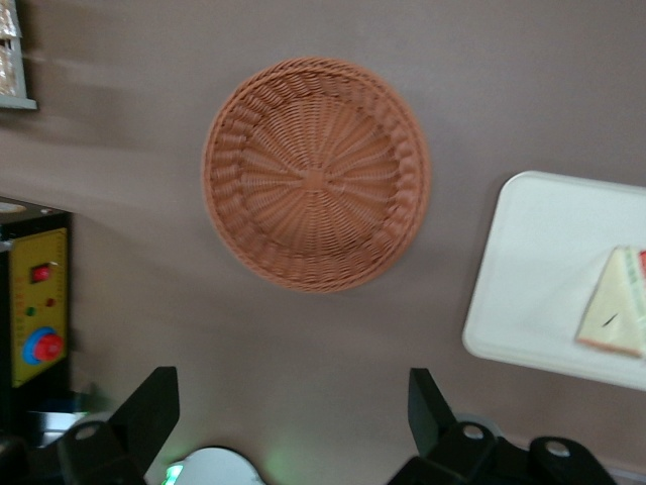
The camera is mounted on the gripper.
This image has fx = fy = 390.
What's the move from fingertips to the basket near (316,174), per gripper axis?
I'd say 2 mm right, 89 mm up and 390 mm forward.

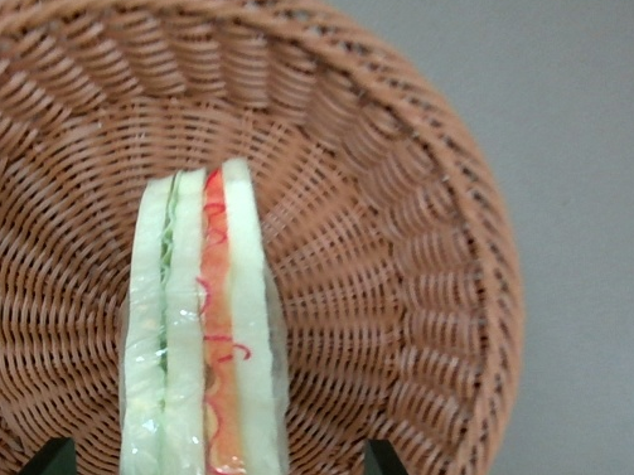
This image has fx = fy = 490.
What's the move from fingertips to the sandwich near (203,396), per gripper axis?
I'd say 5 mm left, 22 mm up and 10 mm back.

